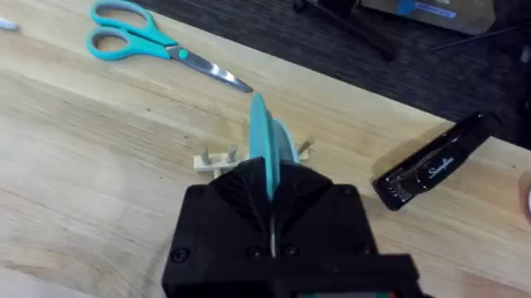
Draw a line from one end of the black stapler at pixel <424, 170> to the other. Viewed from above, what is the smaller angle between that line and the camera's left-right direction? About 38°
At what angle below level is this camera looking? About 74°
